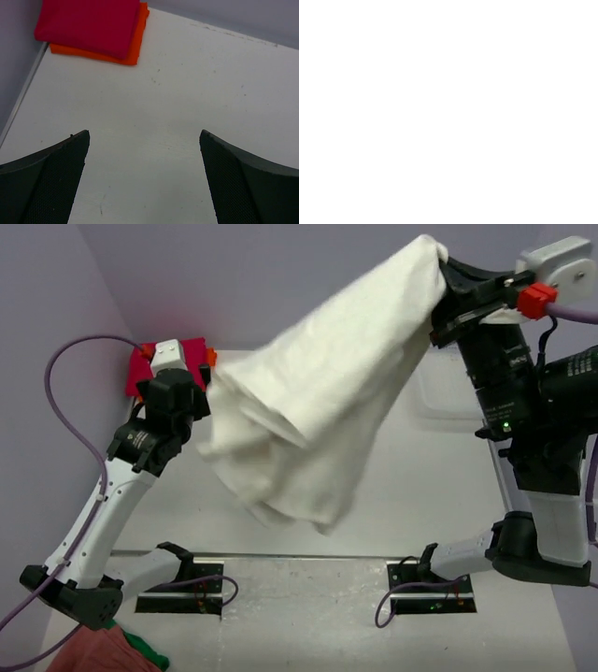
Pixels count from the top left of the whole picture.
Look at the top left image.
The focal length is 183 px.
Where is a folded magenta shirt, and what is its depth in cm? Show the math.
Position in the image: (89, 21)
Opposite edges: (41, 9), (134, 30)
Span in the image = √((134 - 41)² + (30 - 9)²) = 95 px
Actual span ≈ 23.3 cm
Depth = focal length × actual span / span in the image = 183 × 23.3 / 95 = 44.9 cm
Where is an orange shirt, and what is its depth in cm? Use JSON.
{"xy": [136, 51], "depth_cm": 49.0}
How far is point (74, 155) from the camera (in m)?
0.122
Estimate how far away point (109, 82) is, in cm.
48.2
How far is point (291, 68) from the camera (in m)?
0.559
